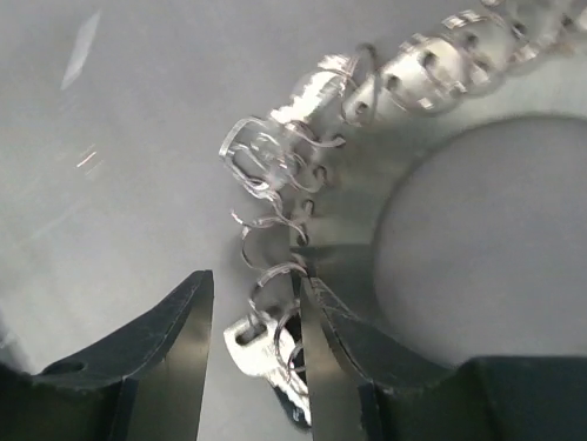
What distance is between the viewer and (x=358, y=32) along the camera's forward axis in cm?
13.7

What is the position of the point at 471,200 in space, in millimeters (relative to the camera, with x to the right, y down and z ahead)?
(53, -6, 141)

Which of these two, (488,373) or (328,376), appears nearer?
(488,373)

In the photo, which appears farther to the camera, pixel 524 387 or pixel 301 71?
pixel 301 71

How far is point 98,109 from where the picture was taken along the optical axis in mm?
160

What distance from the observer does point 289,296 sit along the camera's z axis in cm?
15.8

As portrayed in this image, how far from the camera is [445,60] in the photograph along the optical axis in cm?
13.2

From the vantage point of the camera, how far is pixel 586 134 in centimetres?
13.0

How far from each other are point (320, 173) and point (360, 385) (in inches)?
3.65

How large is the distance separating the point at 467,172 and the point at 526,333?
0.06 meters

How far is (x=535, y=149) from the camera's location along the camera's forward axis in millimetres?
134

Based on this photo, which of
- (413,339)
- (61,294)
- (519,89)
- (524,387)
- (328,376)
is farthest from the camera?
(61,294)

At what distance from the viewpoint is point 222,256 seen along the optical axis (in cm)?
16.3

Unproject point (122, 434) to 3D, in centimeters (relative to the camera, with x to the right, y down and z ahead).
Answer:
(-2.2, 2.7, 5.6)

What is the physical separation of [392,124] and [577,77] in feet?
0.16

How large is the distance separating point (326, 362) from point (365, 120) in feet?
0.25

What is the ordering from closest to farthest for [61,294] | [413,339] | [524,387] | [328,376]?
[524,387] < [328,376] < [413,339] < [61,294]

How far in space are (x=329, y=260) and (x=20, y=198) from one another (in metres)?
0.12

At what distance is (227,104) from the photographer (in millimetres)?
150

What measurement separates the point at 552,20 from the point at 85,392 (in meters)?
0.14

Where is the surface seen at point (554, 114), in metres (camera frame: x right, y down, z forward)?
(0.071, -0.029, 0.130)

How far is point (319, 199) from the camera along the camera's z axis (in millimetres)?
150
